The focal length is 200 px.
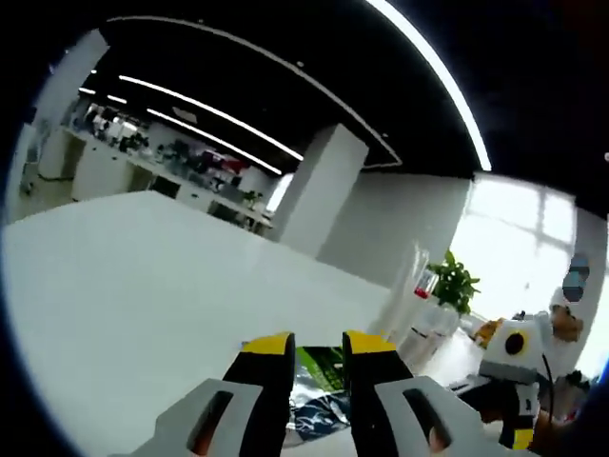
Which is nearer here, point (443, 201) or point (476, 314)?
point (476, 314)

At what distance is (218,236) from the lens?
0.55m

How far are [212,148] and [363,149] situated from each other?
3.57 metres

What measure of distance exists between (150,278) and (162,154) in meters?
5.29

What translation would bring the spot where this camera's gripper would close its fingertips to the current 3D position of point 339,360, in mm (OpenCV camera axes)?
(35, 103, 103)

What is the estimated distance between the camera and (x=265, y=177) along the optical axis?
5.04 m

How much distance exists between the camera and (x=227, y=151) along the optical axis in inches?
171.90

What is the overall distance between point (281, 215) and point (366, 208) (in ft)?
5.37

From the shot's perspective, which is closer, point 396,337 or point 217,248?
point 396,337

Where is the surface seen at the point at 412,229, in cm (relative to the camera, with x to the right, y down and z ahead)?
(144.9, -16.1, 272.7)

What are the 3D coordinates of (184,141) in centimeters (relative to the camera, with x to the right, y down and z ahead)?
(-317.2, -242.7, 373.6)

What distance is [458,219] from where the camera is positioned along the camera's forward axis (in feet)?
7.15

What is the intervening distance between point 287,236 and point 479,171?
3013mm

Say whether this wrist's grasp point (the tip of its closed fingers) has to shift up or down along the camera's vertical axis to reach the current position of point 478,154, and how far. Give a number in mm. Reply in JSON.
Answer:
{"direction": "up", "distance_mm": 1082}

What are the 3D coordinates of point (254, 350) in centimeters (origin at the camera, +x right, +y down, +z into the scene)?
(-2.8, 5.2, 8.3)

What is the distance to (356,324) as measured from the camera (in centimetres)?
40.4

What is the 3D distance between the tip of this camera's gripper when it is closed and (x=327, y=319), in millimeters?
259

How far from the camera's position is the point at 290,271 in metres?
0.59

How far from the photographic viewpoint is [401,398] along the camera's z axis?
0.141ft

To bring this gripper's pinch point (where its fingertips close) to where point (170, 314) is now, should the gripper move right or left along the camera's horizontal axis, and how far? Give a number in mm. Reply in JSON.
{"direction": "left", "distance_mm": 141}

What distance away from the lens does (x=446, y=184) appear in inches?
96.87

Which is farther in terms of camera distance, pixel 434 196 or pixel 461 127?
pixel 434 196

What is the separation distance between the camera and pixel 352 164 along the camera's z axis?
2990 millimetres

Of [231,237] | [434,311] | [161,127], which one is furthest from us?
[161,127]

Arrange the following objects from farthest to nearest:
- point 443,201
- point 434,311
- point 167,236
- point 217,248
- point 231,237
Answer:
point 443,201
point 231,237
point 217,248
point 167,236
point 434,311

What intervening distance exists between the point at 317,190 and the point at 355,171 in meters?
0.75

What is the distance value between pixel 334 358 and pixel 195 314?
0.579 ft
